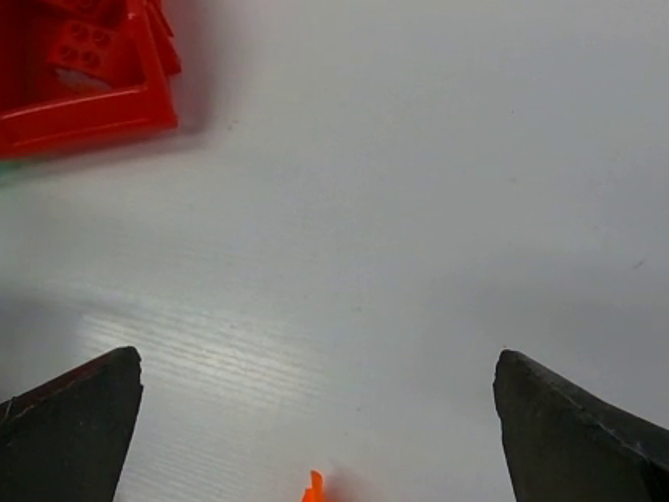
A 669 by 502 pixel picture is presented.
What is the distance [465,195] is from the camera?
1.245ft

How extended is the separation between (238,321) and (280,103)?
147 mm

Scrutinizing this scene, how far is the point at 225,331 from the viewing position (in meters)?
0.368

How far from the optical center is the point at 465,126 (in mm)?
394

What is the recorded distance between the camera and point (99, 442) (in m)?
0.124

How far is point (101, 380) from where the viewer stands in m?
0.126

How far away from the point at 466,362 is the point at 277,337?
0.362 feet

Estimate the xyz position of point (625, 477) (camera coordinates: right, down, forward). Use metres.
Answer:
(0.038, 0.030, 0.078)

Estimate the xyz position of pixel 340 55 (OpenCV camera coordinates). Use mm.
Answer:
(4, -129, 418)

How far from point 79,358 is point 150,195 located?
0.111 m

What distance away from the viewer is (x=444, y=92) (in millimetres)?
403

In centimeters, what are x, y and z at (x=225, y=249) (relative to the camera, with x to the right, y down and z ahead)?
(-6.7, -0.1, 38.4)

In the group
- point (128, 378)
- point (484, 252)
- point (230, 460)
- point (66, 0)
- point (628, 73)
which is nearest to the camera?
point (128, 378)

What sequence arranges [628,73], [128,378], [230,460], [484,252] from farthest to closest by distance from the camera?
[628,73] > [484,252] > [230,460] > [128,378]

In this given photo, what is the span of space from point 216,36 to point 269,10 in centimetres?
4.1

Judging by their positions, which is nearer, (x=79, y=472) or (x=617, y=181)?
(x=79, y=472)

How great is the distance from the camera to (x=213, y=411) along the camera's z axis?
0.354m

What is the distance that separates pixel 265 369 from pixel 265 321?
28 millimetres

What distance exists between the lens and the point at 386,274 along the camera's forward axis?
36.9 centimetres

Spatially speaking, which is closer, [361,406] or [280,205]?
[361,406]

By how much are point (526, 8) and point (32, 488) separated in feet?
1.359

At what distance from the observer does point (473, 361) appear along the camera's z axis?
13.72 inches

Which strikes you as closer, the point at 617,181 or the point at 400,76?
the point at 617,181
